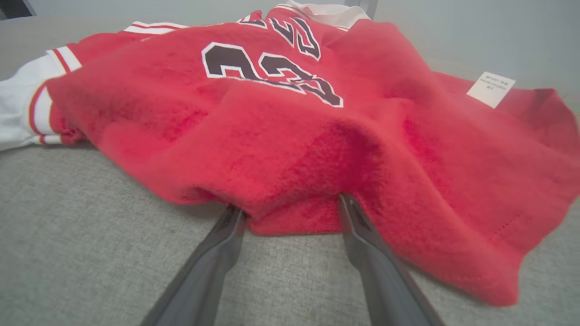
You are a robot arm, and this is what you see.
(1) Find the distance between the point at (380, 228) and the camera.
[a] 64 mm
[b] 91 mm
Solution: [b] 91 mm
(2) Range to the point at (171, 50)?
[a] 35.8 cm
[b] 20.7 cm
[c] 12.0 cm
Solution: [c] 12.0 cm
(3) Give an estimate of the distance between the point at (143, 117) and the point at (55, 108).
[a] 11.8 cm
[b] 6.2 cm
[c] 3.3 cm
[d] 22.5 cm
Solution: [b] 6.2 cm
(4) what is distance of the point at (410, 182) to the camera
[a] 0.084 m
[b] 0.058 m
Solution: [a] 0.084 m
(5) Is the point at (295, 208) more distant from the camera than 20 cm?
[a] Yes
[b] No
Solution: [b] No
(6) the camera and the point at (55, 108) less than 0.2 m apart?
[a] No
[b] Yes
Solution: [b] Yes
